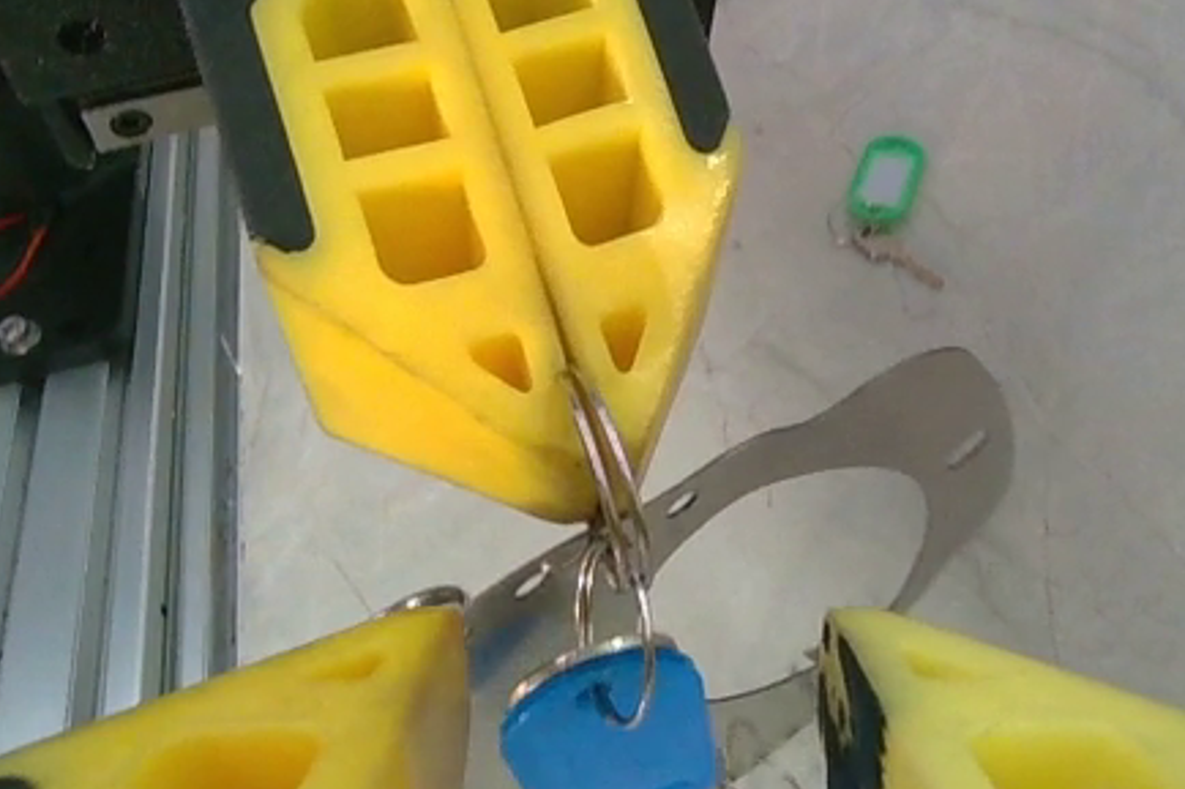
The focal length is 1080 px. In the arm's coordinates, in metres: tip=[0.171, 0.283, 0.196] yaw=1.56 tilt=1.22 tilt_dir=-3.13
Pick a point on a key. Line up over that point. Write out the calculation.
Key: pixel (607, 746)
Where the gripper would land: (649, 712)
Gap right in the picture ~ -0.004 m
Gap up in the picture ~ -0.003 m
Picture right, in the arm's axes = (cos(yaw), sin(yaw)) = (cos(1.56), sin(1.56)) = (0.011, 1.000)
Picture up, in the arm's axes = (-sin(yaw), cos(yaw)) = (-1.000, 0.011)
Move = gap right * picture right + gap up * picture up = -0.004 * (0.011, 1.000) + (-0.003) * (-1.000, 0.011) = (0.003, -0.004) m
Target = tip + move = (0.171, 0.283) + (0.003, -0.004) = (0.174, 0.279) m
Distance to move = sqrt(0.003**2 + (-0.004)**2) = 0.005 m
Lined up before the move (within 0.02 m)? 0.005 < 0.02, so yes
